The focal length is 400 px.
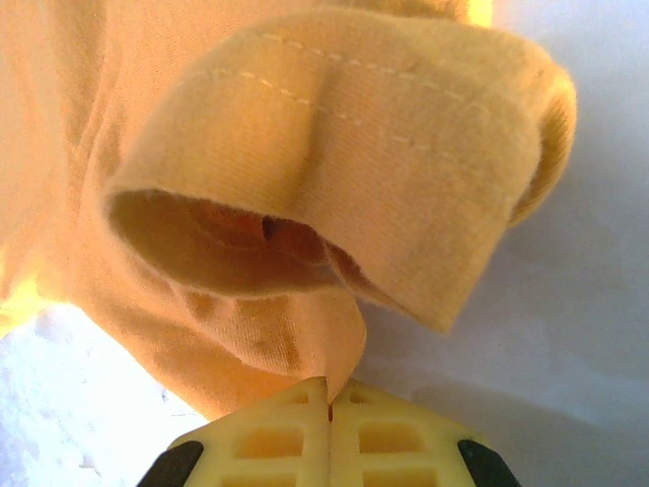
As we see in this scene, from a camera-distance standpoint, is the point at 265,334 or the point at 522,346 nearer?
the point at 522,346

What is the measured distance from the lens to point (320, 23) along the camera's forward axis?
0.211 ft

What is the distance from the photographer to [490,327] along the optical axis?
77 millimetres

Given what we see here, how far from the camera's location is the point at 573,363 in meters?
0.070

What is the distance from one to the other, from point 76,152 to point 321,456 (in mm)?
129

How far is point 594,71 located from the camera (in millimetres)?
61

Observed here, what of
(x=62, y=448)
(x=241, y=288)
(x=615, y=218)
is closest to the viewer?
(x=615, y=218)

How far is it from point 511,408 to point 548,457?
1.1cm

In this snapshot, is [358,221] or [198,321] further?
[198,321]

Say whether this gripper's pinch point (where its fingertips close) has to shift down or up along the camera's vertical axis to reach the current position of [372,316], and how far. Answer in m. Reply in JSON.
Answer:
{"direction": "up", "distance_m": 0.019}

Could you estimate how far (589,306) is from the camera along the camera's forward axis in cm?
6.7

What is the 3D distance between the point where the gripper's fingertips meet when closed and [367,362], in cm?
1.3

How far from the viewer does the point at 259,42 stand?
6.4 centimetres

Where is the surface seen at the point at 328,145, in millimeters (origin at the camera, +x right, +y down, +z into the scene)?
(1, -17, 67)

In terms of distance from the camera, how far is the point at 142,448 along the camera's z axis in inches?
6.81

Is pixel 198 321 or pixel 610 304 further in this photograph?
pixel 198 321

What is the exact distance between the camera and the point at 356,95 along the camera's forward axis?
0.064 metres

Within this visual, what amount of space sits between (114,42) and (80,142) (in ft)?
0.119

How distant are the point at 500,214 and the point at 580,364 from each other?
0.034m

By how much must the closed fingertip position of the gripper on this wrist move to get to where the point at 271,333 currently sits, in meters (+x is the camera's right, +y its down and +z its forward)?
(-0.014, -0.013, 0.010)

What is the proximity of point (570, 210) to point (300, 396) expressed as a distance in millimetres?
60

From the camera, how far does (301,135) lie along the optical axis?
6.7 cm

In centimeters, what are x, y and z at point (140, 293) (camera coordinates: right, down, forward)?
(-5.8, 1.4, 12.5)

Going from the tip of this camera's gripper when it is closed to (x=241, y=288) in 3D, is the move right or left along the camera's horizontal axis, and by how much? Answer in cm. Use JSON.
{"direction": "left", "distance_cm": 1.9}

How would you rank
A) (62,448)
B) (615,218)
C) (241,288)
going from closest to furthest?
(615,218) → (241,288) → (62,448)

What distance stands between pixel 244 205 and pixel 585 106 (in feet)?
0.186

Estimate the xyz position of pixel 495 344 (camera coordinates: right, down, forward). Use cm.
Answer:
(3.3, 1.9, 7.7)
